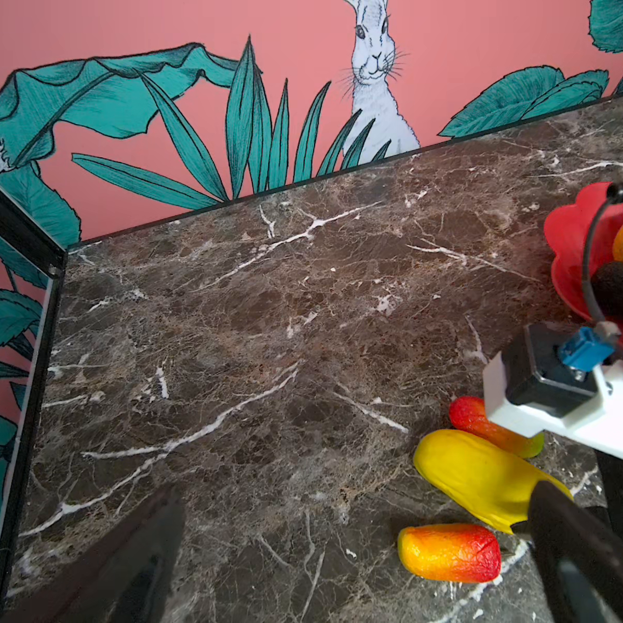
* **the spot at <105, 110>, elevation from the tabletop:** 6.1 inches
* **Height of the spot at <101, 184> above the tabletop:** 2.8 inches
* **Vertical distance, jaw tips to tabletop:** 9.9 inches
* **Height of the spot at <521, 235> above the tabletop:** 0.0 inches
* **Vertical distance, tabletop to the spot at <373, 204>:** 0.0 inches
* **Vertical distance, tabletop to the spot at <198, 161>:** 2.8 inches
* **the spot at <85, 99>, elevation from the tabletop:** 6.7 inches
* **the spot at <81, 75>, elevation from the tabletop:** 7.6 inches
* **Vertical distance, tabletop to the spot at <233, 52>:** 7.2 inches
